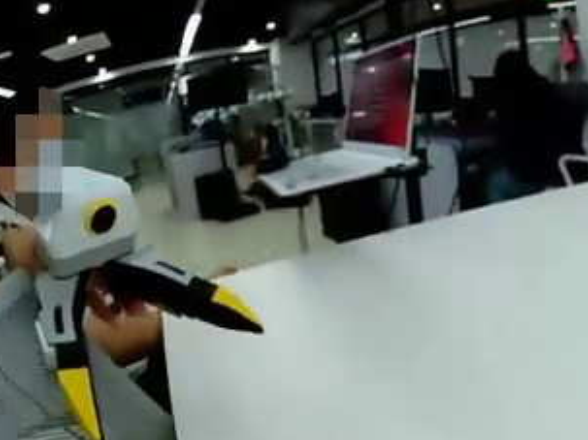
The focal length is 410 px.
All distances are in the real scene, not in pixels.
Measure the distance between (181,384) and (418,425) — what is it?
237mm

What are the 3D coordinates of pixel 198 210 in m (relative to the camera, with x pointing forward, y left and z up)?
(3.906, 0.922, 0.101)

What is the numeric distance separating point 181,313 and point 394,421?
189 millimetres

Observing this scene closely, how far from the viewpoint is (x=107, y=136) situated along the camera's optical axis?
465.2 centimetres

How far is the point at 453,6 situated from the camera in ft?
11.280

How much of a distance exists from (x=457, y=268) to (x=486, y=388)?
0.852 ft

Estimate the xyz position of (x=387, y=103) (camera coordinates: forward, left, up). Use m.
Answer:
(0.788, -0.180, 0.236)

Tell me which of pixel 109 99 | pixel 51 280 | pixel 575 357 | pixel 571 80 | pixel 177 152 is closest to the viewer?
pixel 51 280

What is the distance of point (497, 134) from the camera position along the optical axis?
1.908m

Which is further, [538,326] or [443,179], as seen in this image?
[443,179]

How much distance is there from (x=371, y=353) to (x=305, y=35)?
5.074 metres

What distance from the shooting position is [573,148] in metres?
1.815

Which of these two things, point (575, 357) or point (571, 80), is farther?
point (571, 80)

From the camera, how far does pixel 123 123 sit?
4.688m

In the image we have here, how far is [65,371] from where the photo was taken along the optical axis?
22.3cm

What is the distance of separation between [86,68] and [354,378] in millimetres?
5767

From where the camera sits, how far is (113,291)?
31.4 cm

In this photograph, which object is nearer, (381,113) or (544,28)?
(381,113)

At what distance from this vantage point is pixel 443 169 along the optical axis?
6.600 ft

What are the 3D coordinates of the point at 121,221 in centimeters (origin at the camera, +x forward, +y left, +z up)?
(26.5, 11.9, 0.1)

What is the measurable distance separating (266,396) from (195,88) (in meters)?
3.608

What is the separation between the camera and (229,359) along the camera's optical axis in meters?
0.416

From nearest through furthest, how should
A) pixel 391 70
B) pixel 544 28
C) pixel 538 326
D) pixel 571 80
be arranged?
1. pixel 538 326
2. pixel 391 70
3. pixel 571 80
4. pixel 544 28
